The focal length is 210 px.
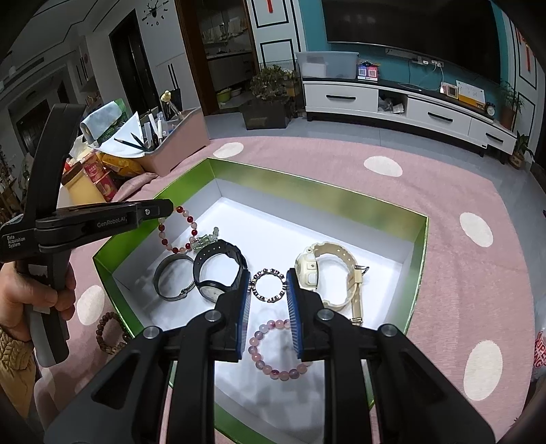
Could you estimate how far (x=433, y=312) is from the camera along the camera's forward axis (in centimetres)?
14.7

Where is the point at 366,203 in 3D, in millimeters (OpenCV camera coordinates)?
(87, -16, 176)

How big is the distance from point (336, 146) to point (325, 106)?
138.7 centimetres

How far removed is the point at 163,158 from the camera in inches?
15.99

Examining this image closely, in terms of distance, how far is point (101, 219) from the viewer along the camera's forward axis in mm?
103

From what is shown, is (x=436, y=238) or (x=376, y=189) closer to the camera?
(x=436, y=238)

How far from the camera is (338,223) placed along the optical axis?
0.214m

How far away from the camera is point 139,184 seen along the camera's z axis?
15.61 inches

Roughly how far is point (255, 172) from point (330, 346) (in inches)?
8.05

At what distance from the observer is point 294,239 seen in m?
0.243

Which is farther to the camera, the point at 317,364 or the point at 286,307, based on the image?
the point at 286,307

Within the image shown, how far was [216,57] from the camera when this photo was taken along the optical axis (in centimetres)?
228.6

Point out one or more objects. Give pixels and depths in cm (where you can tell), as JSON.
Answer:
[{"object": "silver ring bracelet", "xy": [268, 285]}, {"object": "cream watch", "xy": [328, 273], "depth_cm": 20.4}, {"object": "black watch", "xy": [218, 270], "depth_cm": 22.8}, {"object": "brown bead bracelet", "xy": [108, 333]}, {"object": "metal bangle", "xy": [171, 280]}, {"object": "white floor", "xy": [273, 131], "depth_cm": 160.9}]

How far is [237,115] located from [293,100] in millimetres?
787

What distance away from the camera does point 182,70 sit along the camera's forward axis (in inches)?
76.95

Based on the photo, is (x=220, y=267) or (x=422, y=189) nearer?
(x=220, y=267)

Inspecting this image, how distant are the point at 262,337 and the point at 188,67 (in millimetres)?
2813

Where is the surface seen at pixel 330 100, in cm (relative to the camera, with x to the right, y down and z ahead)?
(48.3, -96.5, 143.0)
